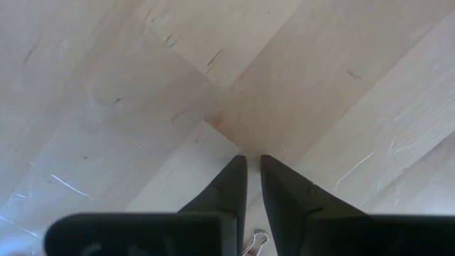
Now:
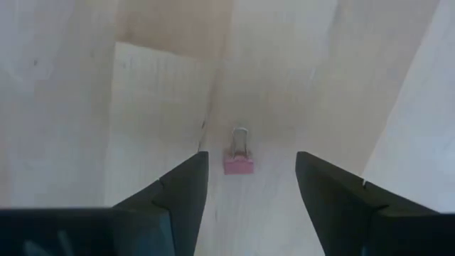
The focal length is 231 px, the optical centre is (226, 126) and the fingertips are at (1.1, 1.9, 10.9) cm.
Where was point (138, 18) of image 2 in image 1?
[234, 112]
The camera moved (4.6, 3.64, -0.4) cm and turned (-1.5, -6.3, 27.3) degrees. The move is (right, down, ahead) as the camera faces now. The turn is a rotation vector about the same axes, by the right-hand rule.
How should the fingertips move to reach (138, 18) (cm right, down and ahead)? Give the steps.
In image 1: (234, 112)
Lens distortion: small
With the camera's turn undone = (234, 112) rotated by (1.5, 6.3, -27.3) degrees = (250, 98)
Shift in x = 250 - 138 = 112 px
Pixels from centre = 250 - 226 = 24 px
Depth = (focal length * move right - pixels from centre * move ahead) / shift = (231 * 4.6 - 24 * (-0.4)) / 112 = (1062.6 - (-9.6)) / 112 = 1072.2 / 112 = 9.6 cm
Right of the camera = (x - centre x) * depth / focal length = (138 - 226) * 9.6 / 231 = -3.7 cm
Down from the camera = (y - centre y) * depth / focal length = (18 - 126) * 9.6 / 231 = -4.5 cm
Offset = (right, down, depth) - fingertips = (-3.7, -4.5, 9.6) - (1.1, 1.9, 10.9) = (-4.8, -6.4, -1.3) cm
Between the fingers? no
